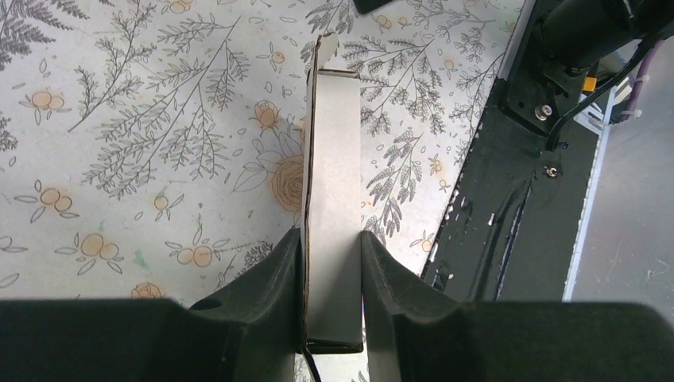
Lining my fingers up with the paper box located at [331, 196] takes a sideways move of 0.1 centimetres to the left.
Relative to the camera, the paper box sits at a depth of 14.2 centimetres.
